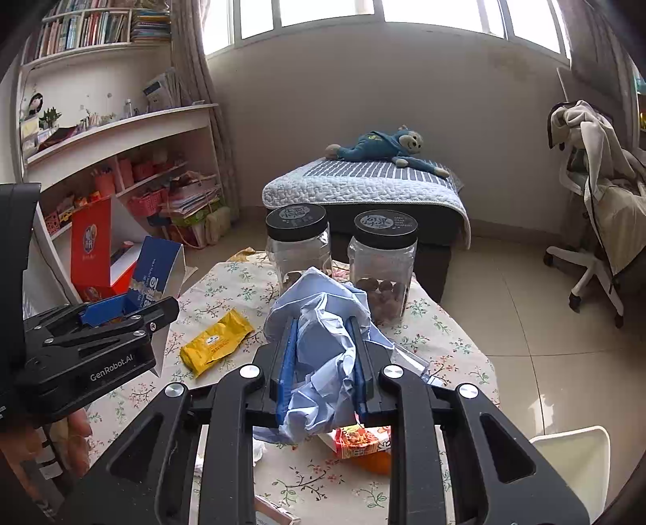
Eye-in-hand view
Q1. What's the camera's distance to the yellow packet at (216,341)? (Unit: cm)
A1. Roughly 36.5 cm.

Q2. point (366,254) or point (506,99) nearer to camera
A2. Point (366,254).

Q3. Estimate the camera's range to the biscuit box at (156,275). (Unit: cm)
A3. Roughly 15.7 cm.

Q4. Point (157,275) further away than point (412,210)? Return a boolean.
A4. False

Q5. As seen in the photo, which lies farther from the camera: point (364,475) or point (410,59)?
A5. Point (410,59).

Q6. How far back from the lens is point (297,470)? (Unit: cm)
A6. Roughly 20.5 cm.

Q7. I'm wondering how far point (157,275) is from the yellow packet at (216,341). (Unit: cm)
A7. Roughly 24.3 cm.

